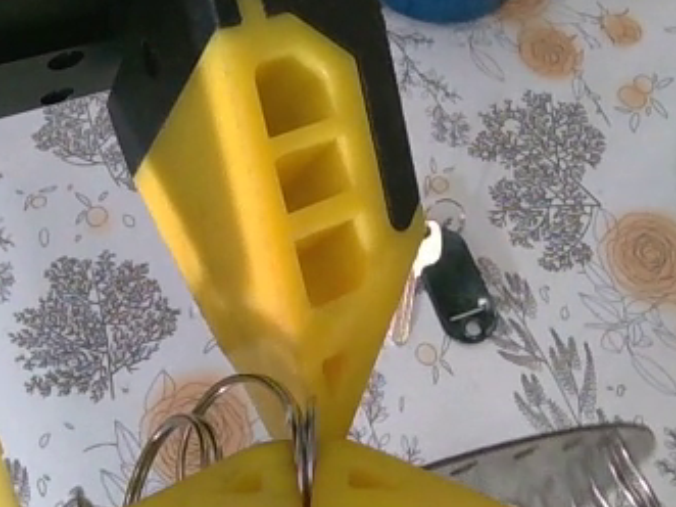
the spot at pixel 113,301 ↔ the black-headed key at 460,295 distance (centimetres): 13.6
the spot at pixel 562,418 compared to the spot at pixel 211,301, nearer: spot at pixel 211,301
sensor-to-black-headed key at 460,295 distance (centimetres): 31.9
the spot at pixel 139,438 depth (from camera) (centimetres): 29.4
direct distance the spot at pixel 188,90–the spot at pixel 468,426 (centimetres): 22.2
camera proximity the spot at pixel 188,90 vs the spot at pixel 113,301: spot at pixel 188,90
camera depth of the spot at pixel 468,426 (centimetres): 30.3
